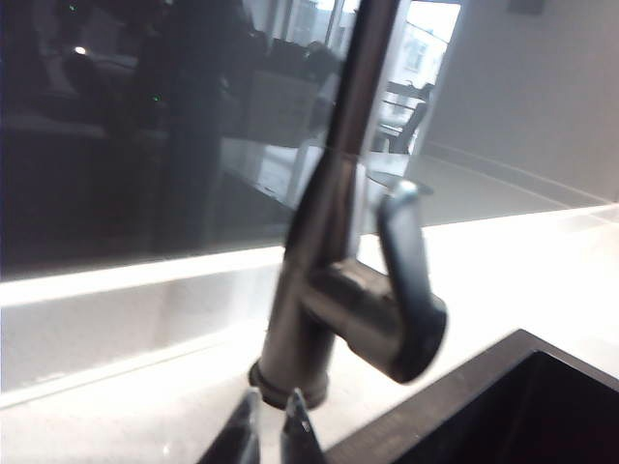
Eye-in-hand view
gripper advance to level with the lever at pixel <406, 279>: 7.3cm
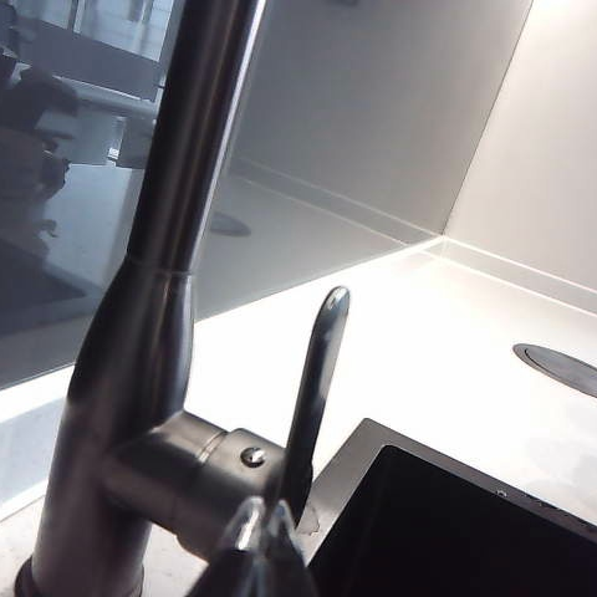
gripper advance to level with the lever at pixel <314, 397>: 5.8cm
